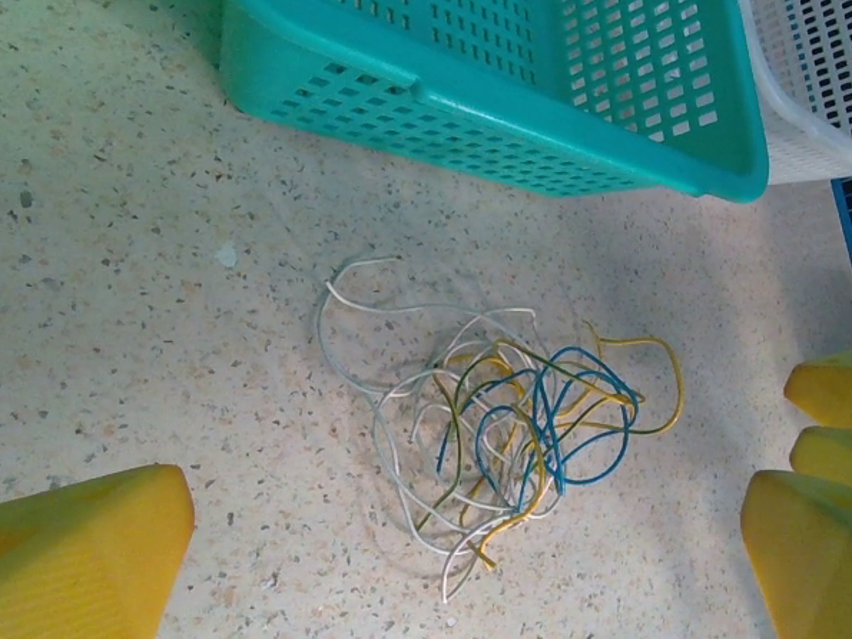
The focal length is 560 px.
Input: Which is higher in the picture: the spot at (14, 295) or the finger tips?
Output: the spot at (14, 295)
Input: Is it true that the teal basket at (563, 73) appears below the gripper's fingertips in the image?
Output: no
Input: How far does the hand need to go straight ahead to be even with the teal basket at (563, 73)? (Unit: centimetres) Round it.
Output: ~30 centimetres
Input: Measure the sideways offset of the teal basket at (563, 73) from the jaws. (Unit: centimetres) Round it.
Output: 6 centimetres to the right
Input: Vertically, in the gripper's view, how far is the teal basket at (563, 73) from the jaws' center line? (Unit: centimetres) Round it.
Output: 4 centimetres up
